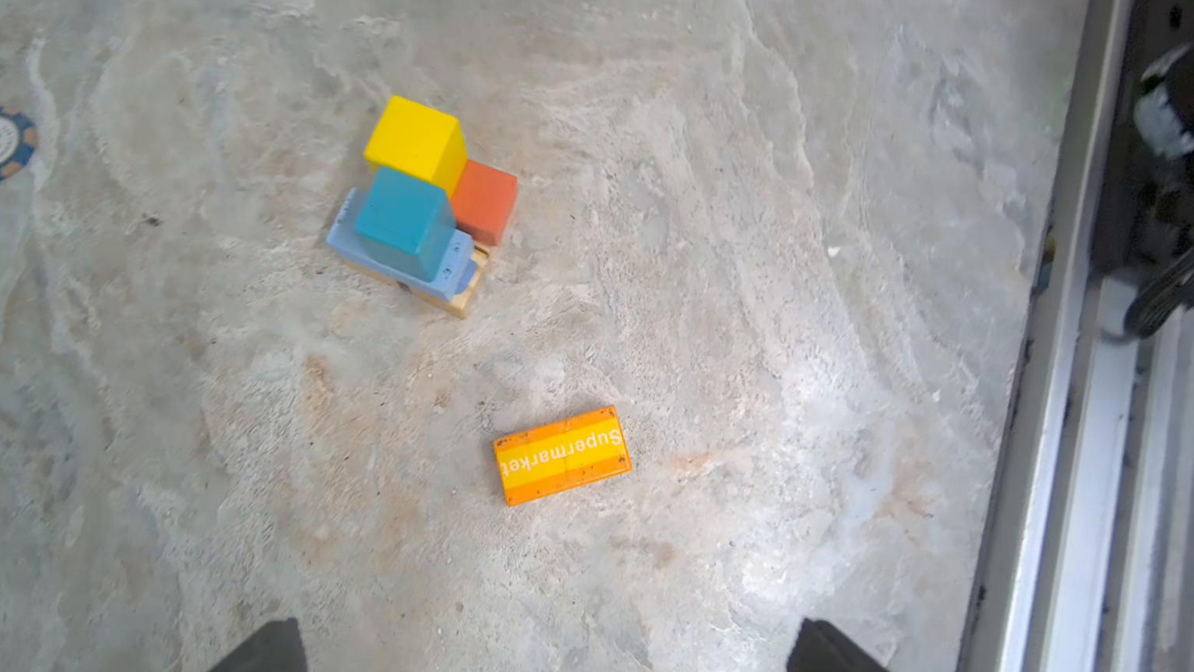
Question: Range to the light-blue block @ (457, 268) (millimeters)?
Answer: 240 millimeters

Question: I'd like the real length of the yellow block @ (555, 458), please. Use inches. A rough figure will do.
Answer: 2 inches

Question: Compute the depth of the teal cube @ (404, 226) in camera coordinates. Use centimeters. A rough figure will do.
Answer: 21 centimeters

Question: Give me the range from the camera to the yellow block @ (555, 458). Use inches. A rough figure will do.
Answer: 9 inches

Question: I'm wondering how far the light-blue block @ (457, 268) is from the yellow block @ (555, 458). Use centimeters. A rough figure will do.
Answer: 9 centimeters

